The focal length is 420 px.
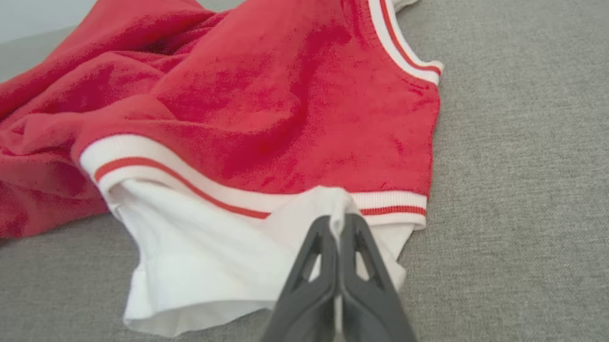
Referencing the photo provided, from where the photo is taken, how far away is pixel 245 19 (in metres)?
0.232

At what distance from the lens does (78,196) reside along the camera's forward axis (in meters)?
0.214

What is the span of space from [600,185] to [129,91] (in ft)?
0.761

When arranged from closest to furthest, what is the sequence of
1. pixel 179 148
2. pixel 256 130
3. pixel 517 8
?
pixel 179 148 → pixel 256 130 → pixel 517 8

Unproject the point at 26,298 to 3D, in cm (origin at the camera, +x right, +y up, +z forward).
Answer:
(-13.3, -6.2, 20.7)

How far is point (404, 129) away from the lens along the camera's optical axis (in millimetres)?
201

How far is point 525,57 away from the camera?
0.228m

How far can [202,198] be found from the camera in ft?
0.560

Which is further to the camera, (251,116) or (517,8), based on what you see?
(517,8)

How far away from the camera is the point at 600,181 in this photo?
161mm

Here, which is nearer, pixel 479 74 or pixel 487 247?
pixel 487 247

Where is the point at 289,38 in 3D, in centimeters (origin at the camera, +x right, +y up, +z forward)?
(-0.7, 6.9, 22.9)

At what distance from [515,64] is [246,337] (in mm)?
197

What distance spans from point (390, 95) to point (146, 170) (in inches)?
4.92

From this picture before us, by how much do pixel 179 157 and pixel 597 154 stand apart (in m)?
0.178

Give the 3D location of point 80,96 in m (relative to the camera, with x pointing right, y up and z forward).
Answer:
(-0.118, 0.038, 0.239)

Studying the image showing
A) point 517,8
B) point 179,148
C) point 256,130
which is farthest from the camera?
point 517,8

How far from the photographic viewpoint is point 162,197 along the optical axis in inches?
6.04

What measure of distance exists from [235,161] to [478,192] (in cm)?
10.8

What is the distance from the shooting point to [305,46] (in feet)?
0.765

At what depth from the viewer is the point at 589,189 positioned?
0.525 feet

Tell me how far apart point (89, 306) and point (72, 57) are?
14.1 cm

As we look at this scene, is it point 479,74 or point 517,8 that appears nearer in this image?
point 479,74
